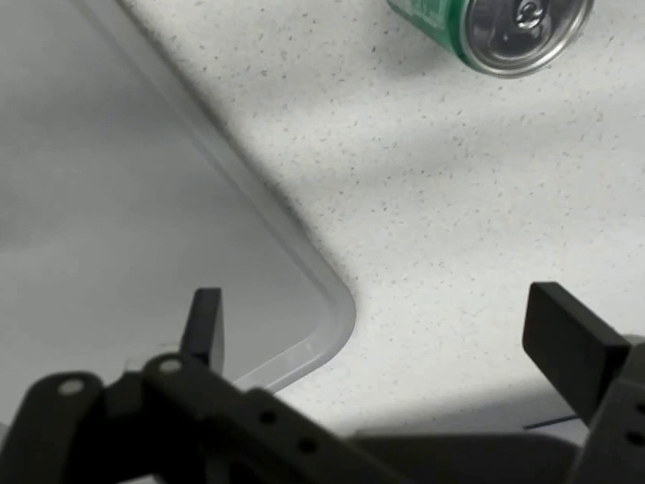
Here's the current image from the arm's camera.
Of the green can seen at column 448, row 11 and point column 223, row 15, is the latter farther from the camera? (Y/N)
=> Y.
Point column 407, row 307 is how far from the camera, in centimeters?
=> Approximately 45.5 centimeters.
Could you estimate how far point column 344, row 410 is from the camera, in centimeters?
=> Approximately 51.2 centimeters.
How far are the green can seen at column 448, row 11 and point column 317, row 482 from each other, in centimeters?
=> Approximately 20.6 centimeters.
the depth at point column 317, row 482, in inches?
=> Approximately 3.0 inches.
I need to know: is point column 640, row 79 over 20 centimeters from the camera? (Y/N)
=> Y.
